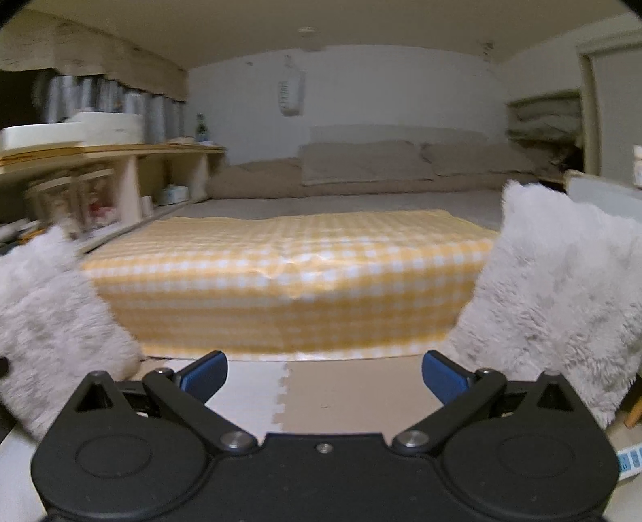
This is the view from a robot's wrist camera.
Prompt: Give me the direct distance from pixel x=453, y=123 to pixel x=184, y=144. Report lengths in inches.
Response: about 64.6 inches

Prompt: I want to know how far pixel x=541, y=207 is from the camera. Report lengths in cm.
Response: about 38.9 centimetres

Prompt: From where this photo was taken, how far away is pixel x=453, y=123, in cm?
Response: about 173.4 centimetres

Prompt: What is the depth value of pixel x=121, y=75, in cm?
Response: about 99.8 centimetres

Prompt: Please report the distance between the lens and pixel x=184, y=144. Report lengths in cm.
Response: about 126.9 centimetres

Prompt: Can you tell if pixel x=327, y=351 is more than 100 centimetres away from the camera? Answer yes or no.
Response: no

